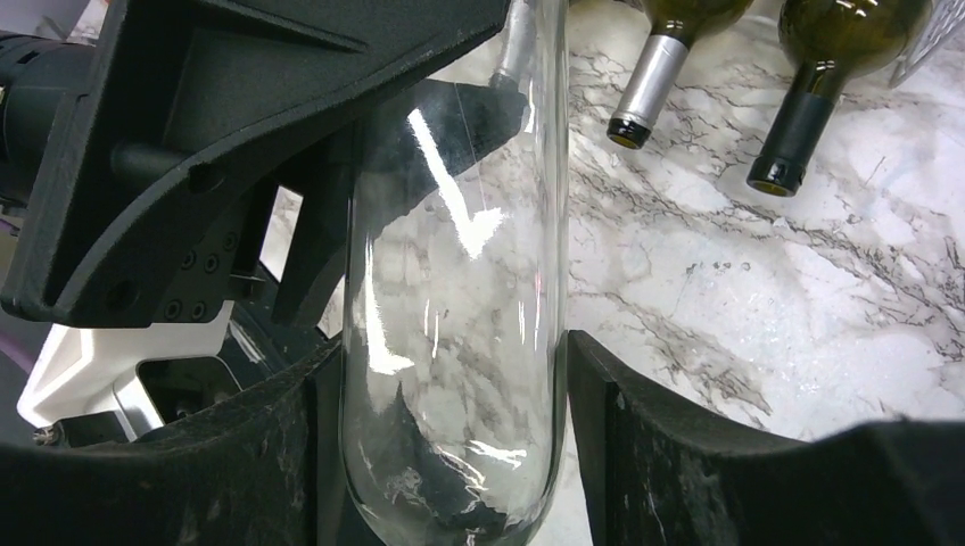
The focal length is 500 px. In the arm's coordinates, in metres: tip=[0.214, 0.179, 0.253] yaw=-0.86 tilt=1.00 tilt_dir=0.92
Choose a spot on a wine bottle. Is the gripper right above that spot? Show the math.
Wine bottle: pixel (846, 36)
Going straight down, the gripper lands at: (467, 338)
Offset right in the picture ≈ 0.166 m
Offset up in the picture ≈ 0.164 m
Picture right, in the arm's axes = (cos(yaw), sin(yaw)) = (cos(-0.86), sin(-0.86)) = (0.652, -0.758)
Picture up, in the arm's axes = (-sin(yaw), cos(yaw)) = (0.758, 0.652)
Move = offset right × picture right + offset up × picture up = 0.166 × (0.652, -0.758) + 0.164 × (0.758, 0.652) = (0.233, -0.019) m
Target = tip + move = (0.214, 0.179) + (0.233, -0.019) = (0.447, 0.160) m
Length of the move = √(0.233² + (-0.019)²) = 0.234 m
Lined up (within 0.02 m)? 0.234 ≥ 0.02, so no
